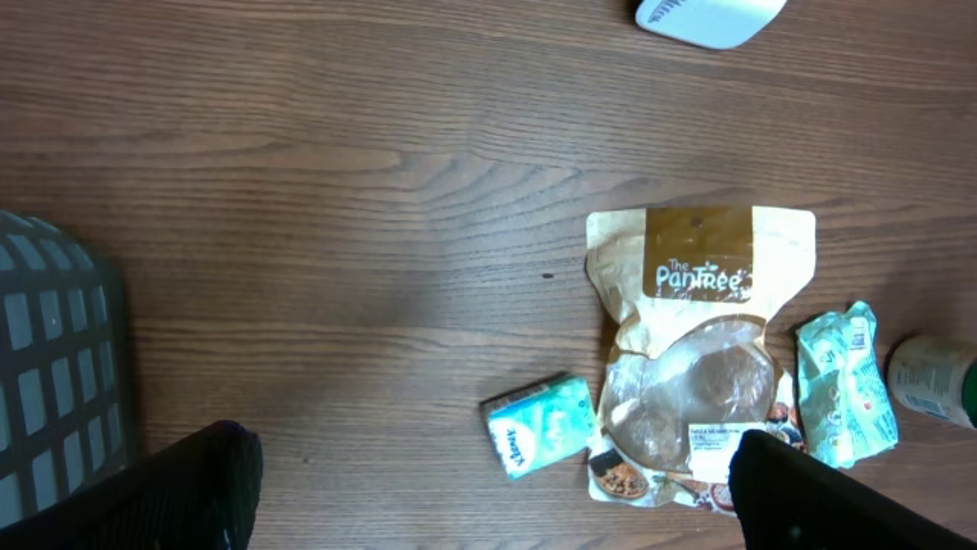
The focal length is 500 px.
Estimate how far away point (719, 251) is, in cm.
33.3
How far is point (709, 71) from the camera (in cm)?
38.5
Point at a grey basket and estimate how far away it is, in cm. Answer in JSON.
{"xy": [69, 443], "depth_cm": 23.3}
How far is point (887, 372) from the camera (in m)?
0.43
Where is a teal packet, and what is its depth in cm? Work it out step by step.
Position in the image: (541, 420)
Opposite edges: (494, 442), (593, 407)
Size in the image = √((593 − 494)² + (442 − 407)²) = 105 px
Actual size ≈ 7.5 cm
Distance from the camera = focal length × actual size / size in the image = 500 × 7.5 / 105 = 35.7 cm
